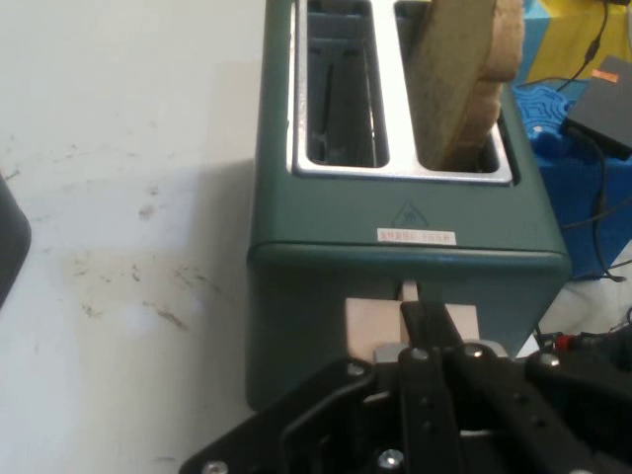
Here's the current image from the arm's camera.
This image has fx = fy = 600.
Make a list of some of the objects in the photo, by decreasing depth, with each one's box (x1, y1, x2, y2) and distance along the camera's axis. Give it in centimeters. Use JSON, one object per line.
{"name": "blue plastic box", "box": [514, 84, 632, 277], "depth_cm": 83.9}
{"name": "bread slice", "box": [406, 0, 524, 171], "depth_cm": 27.5}
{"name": "green toaster", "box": [247, 0, 570, 409], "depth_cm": 23.6}

